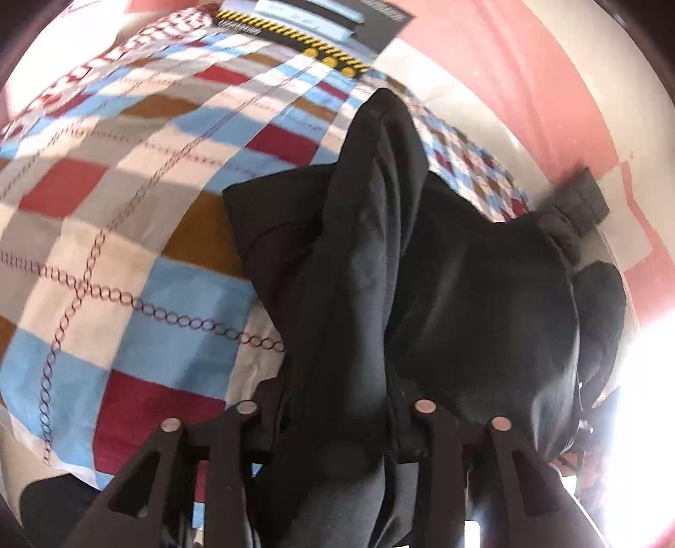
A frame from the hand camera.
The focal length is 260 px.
Please report the distance between the lens and the spot at 377,389. 82 mm
Quick one: depth of the spot at 401,408? 76 mm
What's the depth to the spot at 293,444? 70 mm
